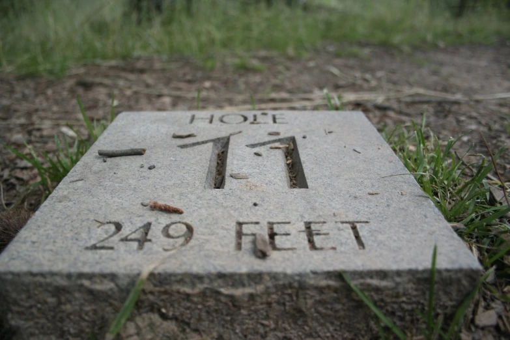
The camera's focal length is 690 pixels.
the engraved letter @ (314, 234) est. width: 0.9 inches
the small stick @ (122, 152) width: 0.2 inches
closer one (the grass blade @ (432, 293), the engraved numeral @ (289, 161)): the grass blade
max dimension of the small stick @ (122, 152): 1.6 inches
